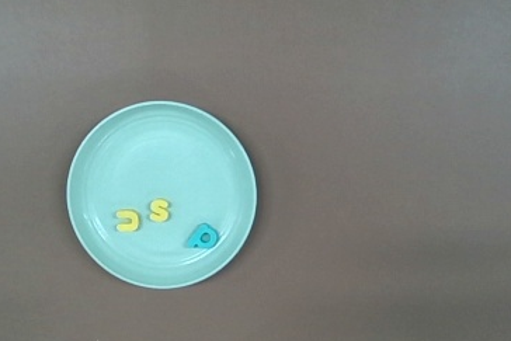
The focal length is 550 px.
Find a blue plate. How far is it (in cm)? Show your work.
Position in the image: (156, 152)
Edge pixels: (68, 195), (256, 195)
Span in pixels = 256 − 68 = 188 px
Physical span ≈ 19.8 cm
Distance from the camera = focal length × physical span / span in pixels = 550 × 19.8 / 188 = 57.9 cm
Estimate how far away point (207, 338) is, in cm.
61.5
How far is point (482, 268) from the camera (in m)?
0.597
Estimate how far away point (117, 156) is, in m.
0.583
